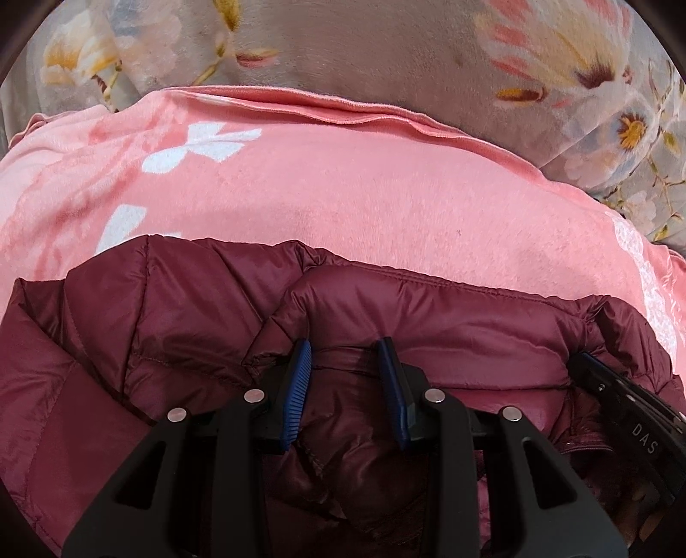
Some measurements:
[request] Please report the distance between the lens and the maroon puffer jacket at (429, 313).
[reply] It's about 117mm away.
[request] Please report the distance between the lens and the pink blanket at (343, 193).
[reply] It's about 170mm away.
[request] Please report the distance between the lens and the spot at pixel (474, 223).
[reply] It's about 164mm away.
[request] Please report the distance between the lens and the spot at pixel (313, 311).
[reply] It's about 114mm away.
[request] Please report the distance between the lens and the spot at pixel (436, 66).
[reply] It's about 167mm away.
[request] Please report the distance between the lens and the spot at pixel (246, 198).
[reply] It's about 160mm away.
